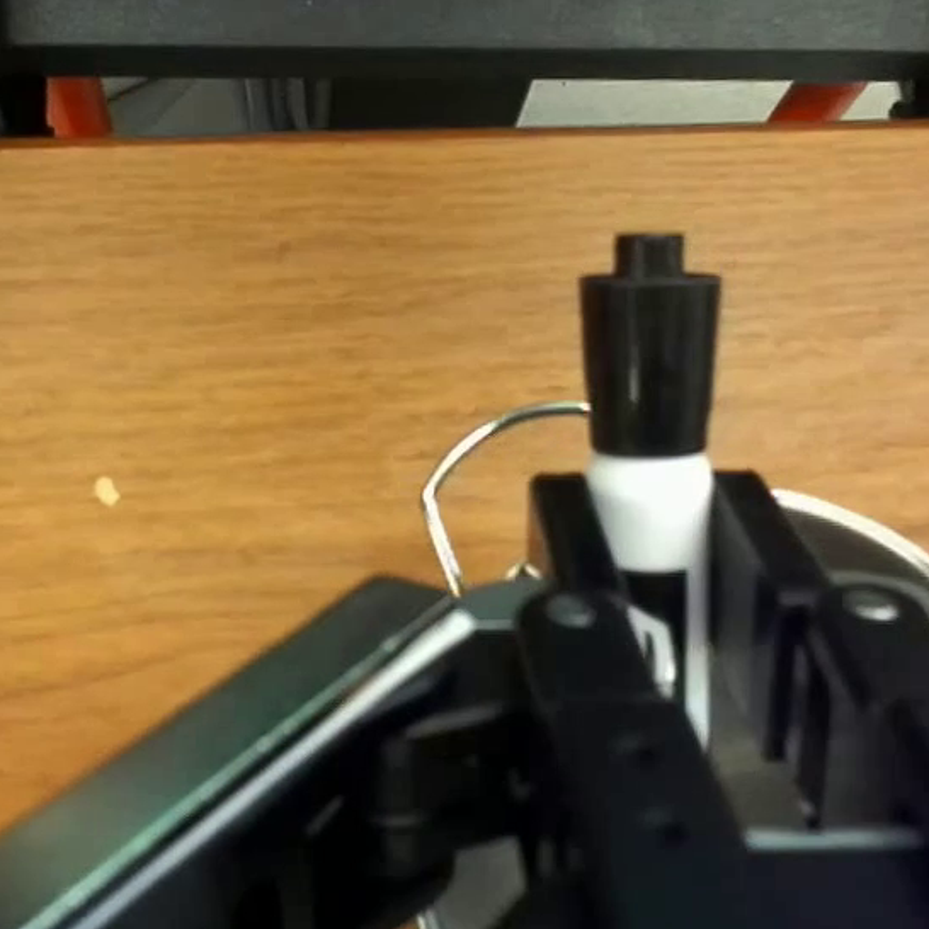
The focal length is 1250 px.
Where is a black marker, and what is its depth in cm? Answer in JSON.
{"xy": [650, 490], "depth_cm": 15.7}
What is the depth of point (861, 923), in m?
0.085
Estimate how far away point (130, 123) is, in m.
0.303
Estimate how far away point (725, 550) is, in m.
0.155
